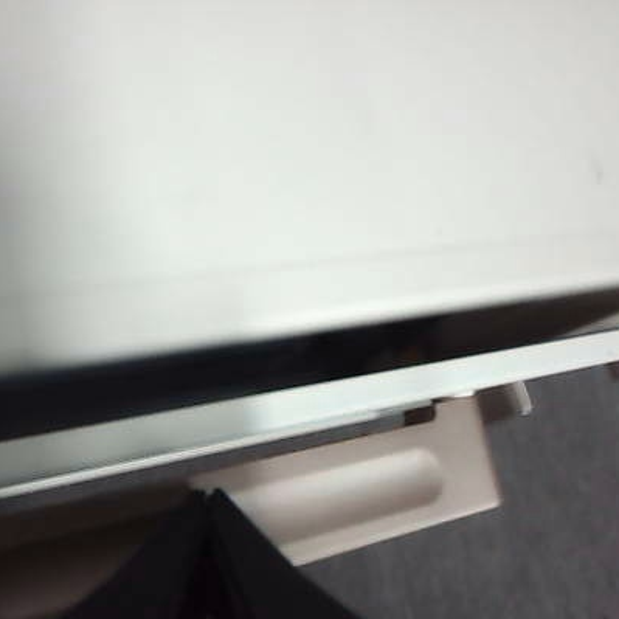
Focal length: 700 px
Would you say the oven at pixel [163, 185] is less than 5.6 inches from the gripper's fingertips? True or false?
Answer:
True.
